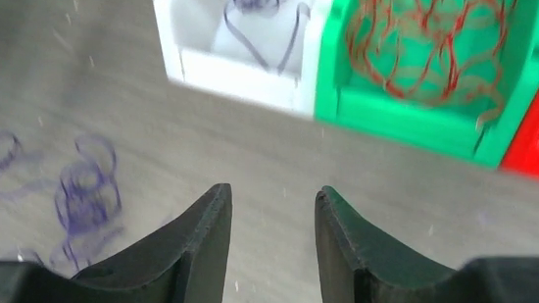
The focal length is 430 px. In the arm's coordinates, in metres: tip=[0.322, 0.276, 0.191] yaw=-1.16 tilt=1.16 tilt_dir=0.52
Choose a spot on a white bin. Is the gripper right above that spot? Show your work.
White bin: at (213, 65)
Where the gripper would land: (331, 228)
Offset right in the picture: about -0.074 m
Offset up in the picture: about 0.113 m
Picture right, in the arm's axes = (cos(yaw), sin(yaw)) = (cos(-1.16), sin(-1.16)) = (0.399, -0.917)
Picture up, in the arm's axes = (-sin(yaw), cos(yaw)) = (0.917, 0.399)
Move = offset right * picture right + offset up * picture up = -0.074 * (0.399, -0.917) + 0.113 * (0.917, 0.399) = (0.074, 0.113) m
New position = tip + move = (0.322, 0.276) + (0.074, 0.113) = (0.396, 0.389) m
Length of the move = sqrt(0.074^2 + 0.113^2) = 0.135 m
Lined up (within 0.02 m)? 0.135 >= 0.02, so no
